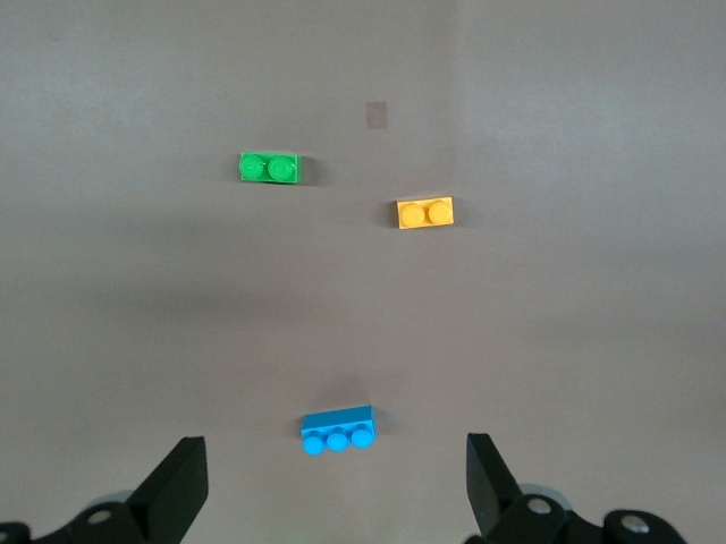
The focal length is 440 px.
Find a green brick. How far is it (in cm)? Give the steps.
Position in the image: (266, 167)
Endpoints: (239, 165), (299, 170)
Apparent size = sqrt((299 - 239)^2 + (170 - 165)^2) = 60 px
Actual size: about 6.5 cm
Depth = focal length * actual size / apparent size = 440 * 6.5 / 60 = 47.7 cm
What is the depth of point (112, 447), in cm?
62.2
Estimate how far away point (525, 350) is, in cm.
58.5
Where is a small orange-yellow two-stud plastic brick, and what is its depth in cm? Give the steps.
Position in the image: (429, 212)
Endpoints: (398, 215), (453, 209)
Apparent size = sqrt((453 - 398)^2 + (215 - 209)^2) = 55 px
Actual size: about 6.3 cm
Depth = focal length * actual size / apparent size = 440 * 6.3 / 55 = 50.4 cm
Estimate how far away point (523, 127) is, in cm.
51.7
